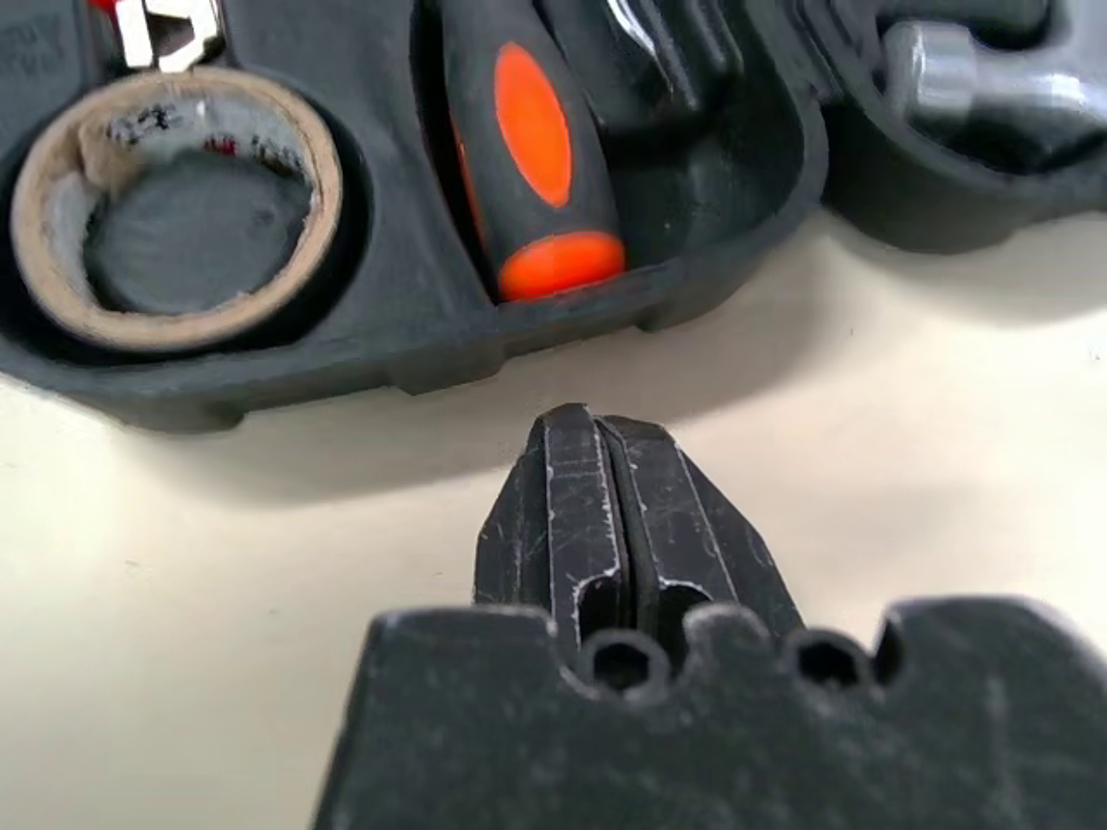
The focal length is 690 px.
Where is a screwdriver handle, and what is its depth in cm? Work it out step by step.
Location: (518, 146)
Endpoints: (460, 157), (594, 124)
Apparent size = sqrt((594 - 460)**2 + (157 - 124)**2) = 138 px
Physical size ~ 2.5 cm
Depth = focal length * physical size / apparent size = 690 * 2.5 / 138 = 12.5 cm
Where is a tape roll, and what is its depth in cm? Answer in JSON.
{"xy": [175, 206], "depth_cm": 11.6}
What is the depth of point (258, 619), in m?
0.114
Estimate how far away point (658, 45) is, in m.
0.134
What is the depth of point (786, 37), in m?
0.126
